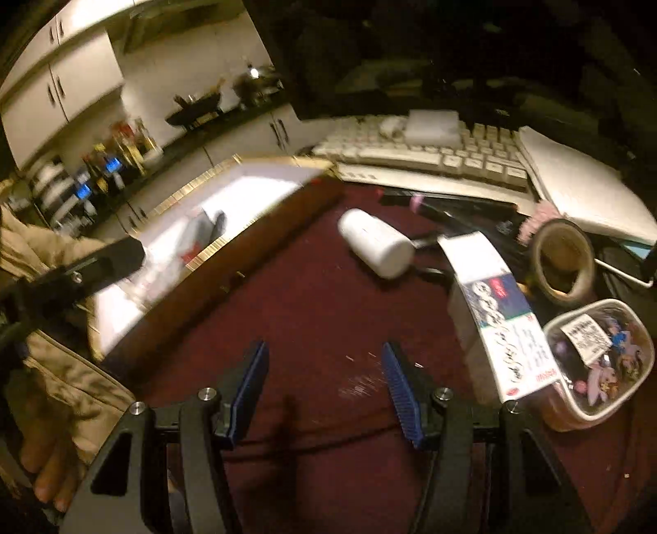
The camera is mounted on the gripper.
Q: Range to the white bottle at x=376, y=242, in centimetres?
A: 16.5
Q: Range to the keyboard at x=431, y=152, in centimetres?
A: 24.7
Q: Range to the tray at x=263, y=171, in centimetres?
A: 35.9
Q: Range to the box at x=501, y=325, in centimetres?
A: 9.7
Q: Range to the spot at x=128, y=366, in centimetres?
A: 15.9
Q: Range to the spot at x=242, y=351, in centimetres?
A: 16.8
Q: distance from the white bottle at x=376, y=242 to the box at x=501, y=325, in centimetres?
A: 9.6
